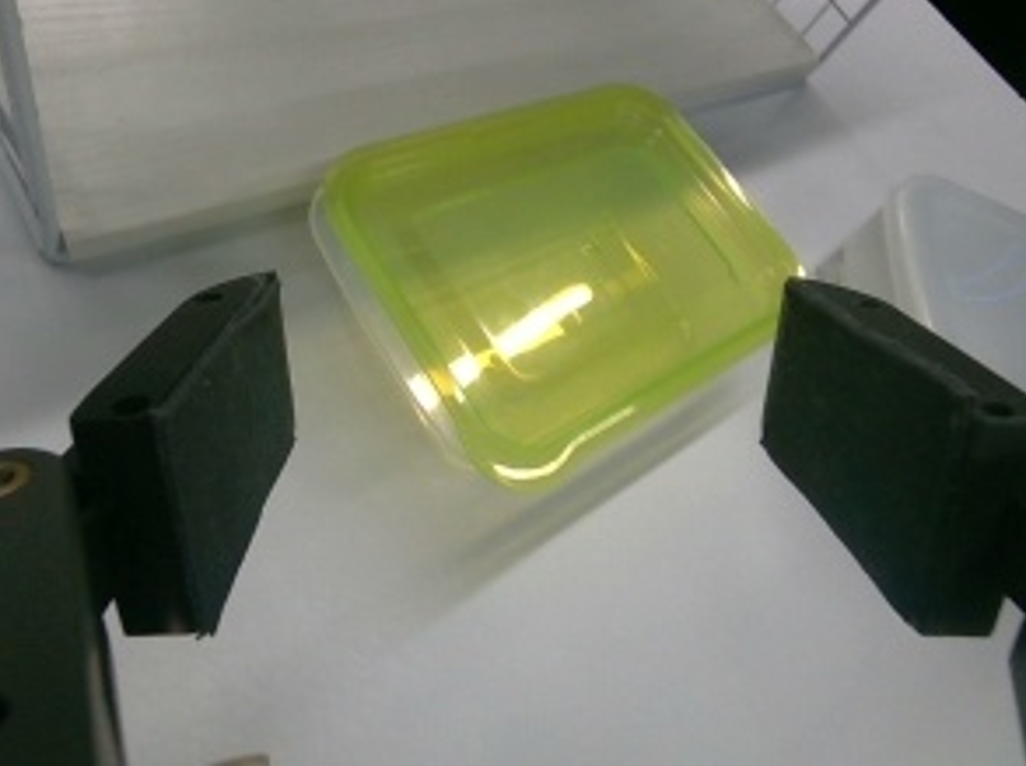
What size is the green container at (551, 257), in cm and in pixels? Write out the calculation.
Physical size: about 11.0 cm
Edge pixels: (466, 122), (657, 411)
Size in pixels = sqrt((657 - 466)^2 + (411 - 122)^2) = 346 px
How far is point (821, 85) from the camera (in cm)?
43.2
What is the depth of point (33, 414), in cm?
20.3
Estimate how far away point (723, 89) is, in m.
0.374
